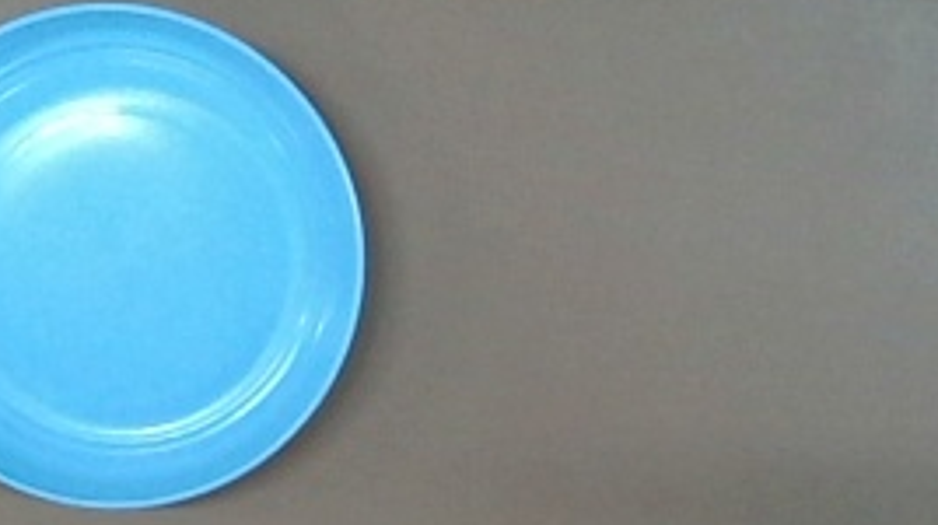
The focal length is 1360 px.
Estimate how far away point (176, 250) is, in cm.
54.5
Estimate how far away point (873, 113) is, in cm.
54.6
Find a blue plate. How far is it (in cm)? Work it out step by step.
Position in the image: (106, 236)
Edges: (110, 5), (110, 505)
Span in the image = 505 - 5 = 500 px
Real span ~ 19.7 cm
Distance from the camera = focal length * real span / span in the image = 1360 * 19.7 / 500 = 53.6 cm
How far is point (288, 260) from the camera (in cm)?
54.5
